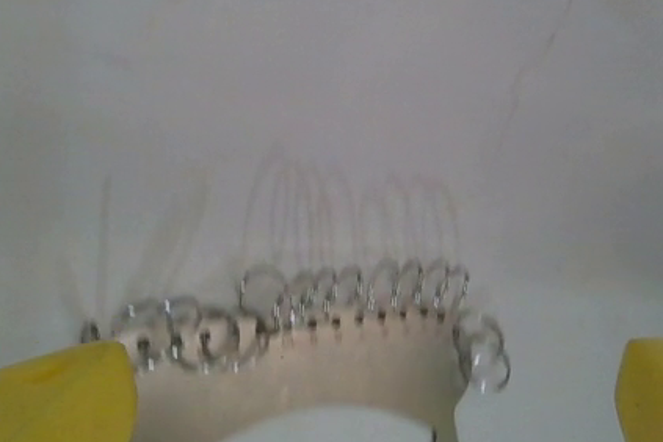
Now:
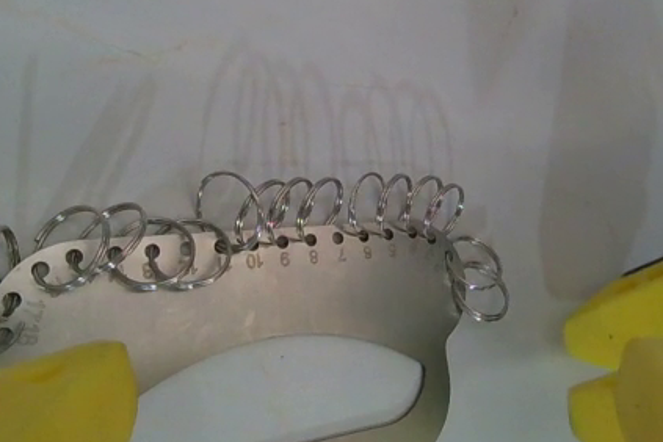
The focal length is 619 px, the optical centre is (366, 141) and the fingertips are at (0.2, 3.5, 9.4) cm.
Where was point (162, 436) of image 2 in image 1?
out of view
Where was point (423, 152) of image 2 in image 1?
[434, 238]
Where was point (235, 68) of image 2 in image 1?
[271, 172]
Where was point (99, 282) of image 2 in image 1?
[163, 365]
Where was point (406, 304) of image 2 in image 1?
[418, 377]
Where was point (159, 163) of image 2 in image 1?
[210, 259]
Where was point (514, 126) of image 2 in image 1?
[516, 208]
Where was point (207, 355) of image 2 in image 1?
[250, 424]
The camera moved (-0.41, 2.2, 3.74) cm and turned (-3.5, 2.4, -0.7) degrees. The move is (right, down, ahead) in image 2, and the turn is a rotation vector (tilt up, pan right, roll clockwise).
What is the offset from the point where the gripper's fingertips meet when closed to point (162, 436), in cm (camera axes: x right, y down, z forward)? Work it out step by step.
Match in image 1: out of view, so can't triangulate
Depth ≈ 16.1 cm
Right of the camera ≈ -5.4 cm
Down from the camera ≈ 7.8 cm
From the fingertips = (right, down, depth) - fingertips = (-5.4, 7.8, 16.1) - (0.2, 3.5, 9.4) = (-5.6, 4.3, 6.7) cm
Between the fingers? no
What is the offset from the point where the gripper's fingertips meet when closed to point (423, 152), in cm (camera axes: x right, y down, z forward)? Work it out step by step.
Match in image 1: (434, 238)
Lens distortion: small
With the camera's turn undone = (434, 238) rotated by (3.5, -2.4, 0.7) degrees = (406, 200)
Shift in y = 200 - 152 = 48 px
Pixels from centre = 200 - 141 = 59 px
Depth = (focal length * move down - pixels from centre * move ahead) / shift = (619 * 2.2 - 59 * 3.74) / 48 = (1361.8 - 220.66) / 48 = 1141.14 / 48 = 23.8 cm
Right of the camera = (x - centre x) * depth / focal length = (423 - 366) * 23.8 / 619 = 2.2 cm
Down from the camera = (y - centre y) * depth / focal length = (152 - 141) * 23.8 / 619 = 0.4 cm
From the fingertips = (right, down, depth) - fingertips = (2.2, 0.4, 23.8) - (0.2, 3.5, 9.4) = (2.0, -3.1, 14.4) cm
Between the fingers? no
